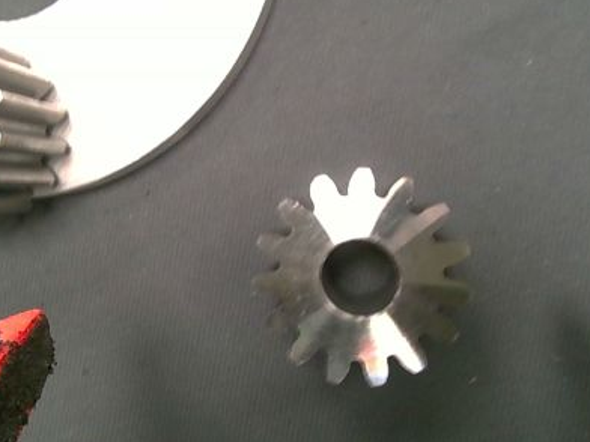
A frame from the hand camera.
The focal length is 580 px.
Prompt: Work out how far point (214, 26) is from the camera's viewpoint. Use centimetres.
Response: Looks like 13.3 centimetres.

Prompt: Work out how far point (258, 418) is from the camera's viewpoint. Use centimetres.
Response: Looks like 14.1 centimetres.

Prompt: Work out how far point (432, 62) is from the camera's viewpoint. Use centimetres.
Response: Looks like 13.4 centimetres.

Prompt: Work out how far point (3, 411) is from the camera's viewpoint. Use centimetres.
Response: Looks like 8.2 centimetres.

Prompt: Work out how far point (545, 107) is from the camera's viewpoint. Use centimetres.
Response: Looks like 13.1 centimetres.

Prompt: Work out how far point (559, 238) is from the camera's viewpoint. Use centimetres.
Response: Looks like 13.3 centimetres.

